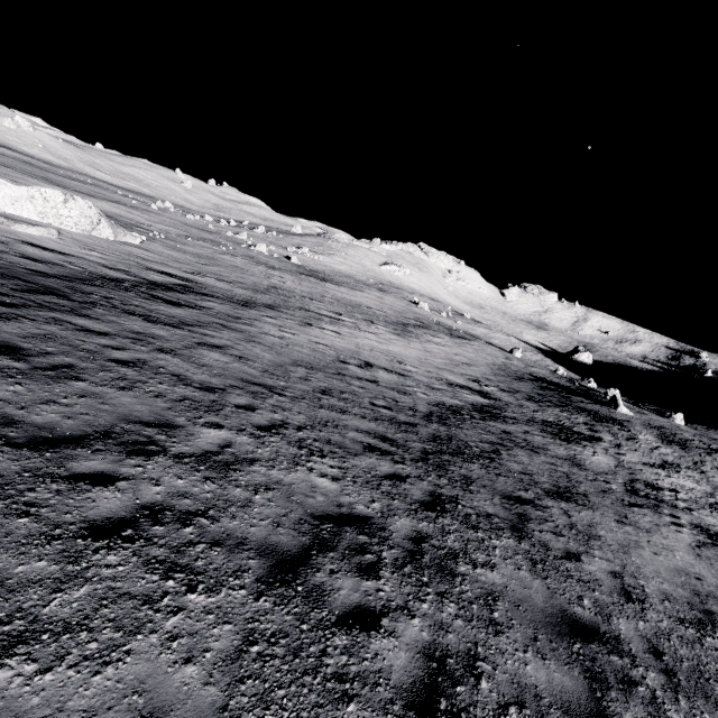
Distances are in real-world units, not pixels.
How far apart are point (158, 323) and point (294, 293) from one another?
19.5 m

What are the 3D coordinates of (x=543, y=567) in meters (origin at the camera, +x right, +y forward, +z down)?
(3.65, 7.10, 4.11)

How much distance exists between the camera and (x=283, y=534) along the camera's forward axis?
543 cm

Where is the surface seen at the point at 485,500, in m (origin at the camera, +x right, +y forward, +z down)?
(3.15, 8.97, 3.55)

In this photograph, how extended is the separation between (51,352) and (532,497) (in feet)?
41.9

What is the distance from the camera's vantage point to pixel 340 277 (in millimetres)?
64188

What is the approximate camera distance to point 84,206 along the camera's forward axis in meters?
23.5

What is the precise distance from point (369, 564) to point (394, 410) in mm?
7987

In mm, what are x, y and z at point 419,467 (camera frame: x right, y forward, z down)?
(1583, 9469, 2855)

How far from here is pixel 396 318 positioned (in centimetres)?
3991

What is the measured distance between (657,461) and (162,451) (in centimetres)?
2396

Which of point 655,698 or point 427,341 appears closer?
point 655,698

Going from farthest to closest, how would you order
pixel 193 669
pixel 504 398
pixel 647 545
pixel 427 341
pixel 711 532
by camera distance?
1. pixel 427 341
2. pixel 504 398
3. pixel 711 532
4. pixel 647 545
5. pixel 193 669

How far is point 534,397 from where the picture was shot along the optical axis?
25328 mm

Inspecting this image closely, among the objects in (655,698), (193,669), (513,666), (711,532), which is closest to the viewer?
(193,669)

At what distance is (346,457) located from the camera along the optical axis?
28.1 feet

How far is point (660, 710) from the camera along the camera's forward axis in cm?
477

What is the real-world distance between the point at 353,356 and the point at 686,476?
18045 mm

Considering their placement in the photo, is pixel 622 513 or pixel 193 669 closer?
pixel 193 669

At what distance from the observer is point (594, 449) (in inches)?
728

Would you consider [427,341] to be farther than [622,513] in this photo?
Yes

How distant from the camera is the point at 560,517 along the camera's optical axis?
9.56 m

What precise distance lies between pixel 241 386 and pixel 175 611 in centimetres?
701
